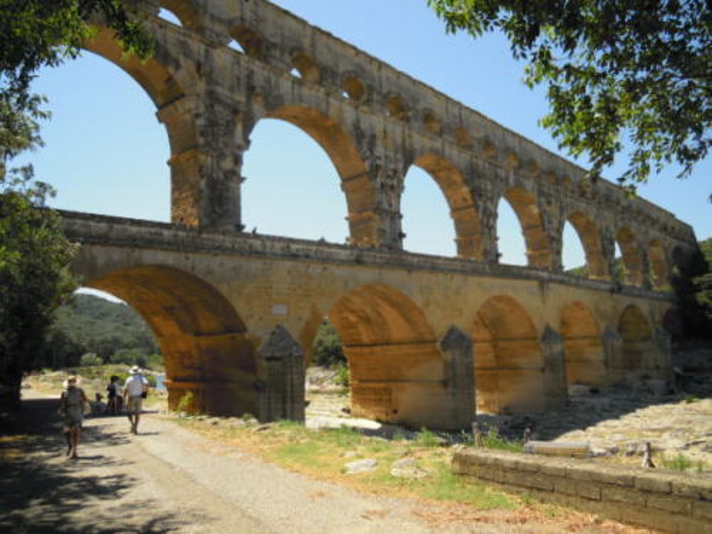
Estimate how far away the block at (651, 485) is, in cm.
574.5
